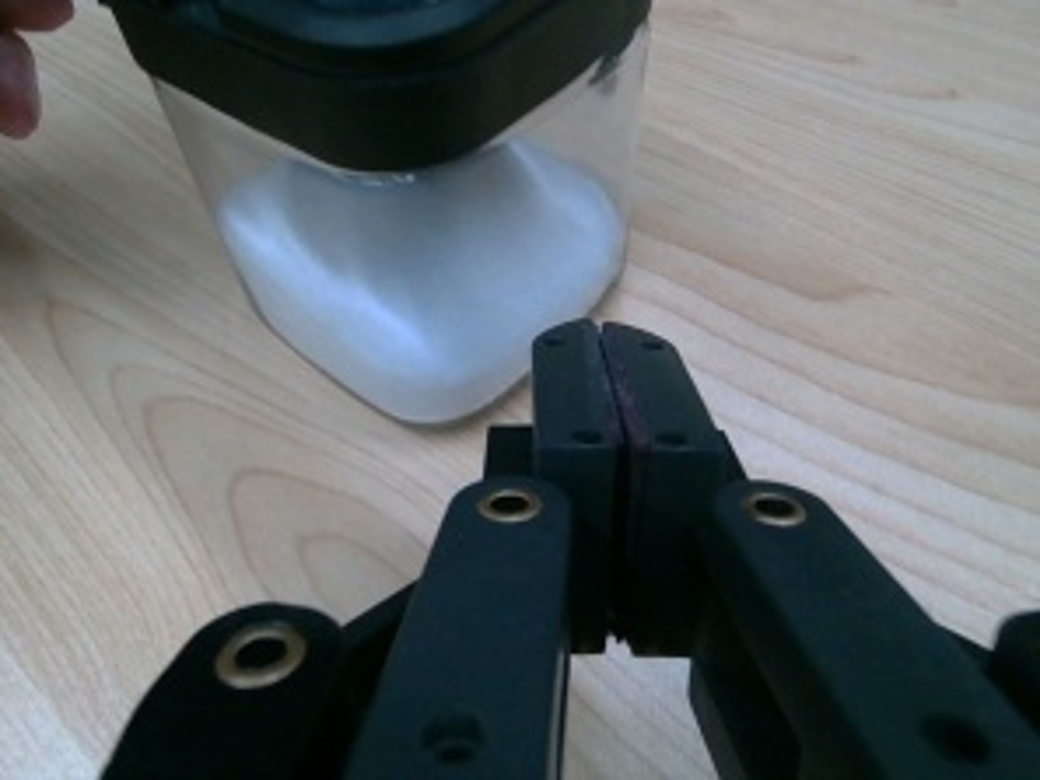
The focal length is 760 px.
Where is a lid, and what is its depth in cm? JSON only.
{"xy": [379, 47], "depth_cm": 9.6}
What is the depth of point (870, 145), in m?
0.22
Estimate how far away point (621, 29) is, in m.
0.13
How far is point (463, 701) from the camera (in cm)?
5.0
